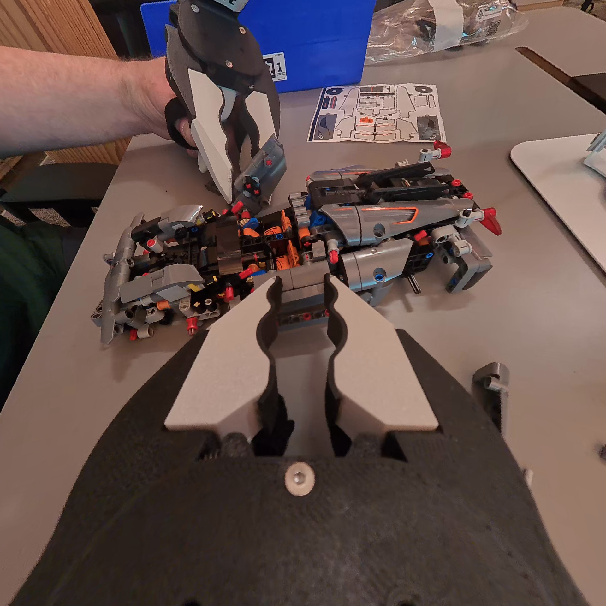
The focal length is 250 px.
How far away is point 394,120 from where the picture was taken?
1.052 feet

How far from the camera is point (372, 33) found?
38.9 centimetres

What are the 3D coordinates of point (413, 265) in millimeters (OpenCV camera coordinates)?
(82, -28, 189)

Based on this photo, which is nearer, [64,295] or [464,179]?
[64,295]

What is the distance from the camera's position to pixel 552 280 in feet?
0.628

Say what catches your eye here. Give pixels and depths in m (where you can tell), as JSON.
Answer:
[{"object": "blue box", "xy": [311, 39], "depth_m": 0.329}, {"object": "white tray", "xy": [557, 190], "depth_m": 0.233}, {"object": "sticker sheet", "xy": [377, 113], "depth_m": 0.333}, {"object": "clear plastic bag", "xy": [442, 23]}, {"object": "grey table", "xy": [491, 311], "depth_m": 0.183}]

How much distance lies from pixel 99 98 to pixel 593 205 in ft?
1.612

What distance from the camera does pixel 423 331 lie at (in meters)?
0.180

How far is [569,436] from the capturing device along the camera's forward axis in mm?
142

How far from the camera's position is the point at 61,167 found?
0.431 metres

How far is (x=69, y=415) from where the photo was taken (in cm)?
16.9

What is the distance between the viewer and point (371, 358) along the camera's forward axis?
0.269 ft

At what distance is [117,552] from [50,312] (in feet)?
0.822

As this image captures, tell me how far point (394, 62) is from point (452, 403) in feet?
1.775

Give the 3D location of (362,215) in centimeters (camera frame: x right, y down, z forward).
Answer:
(3.6, -5.4, 15.7)

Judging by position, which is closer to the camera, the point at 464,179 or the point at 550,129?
the point at 464,179

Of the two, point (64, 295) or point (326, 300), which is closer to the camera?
point (326, 300)

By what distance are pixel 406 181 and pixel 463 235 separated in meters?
0.056
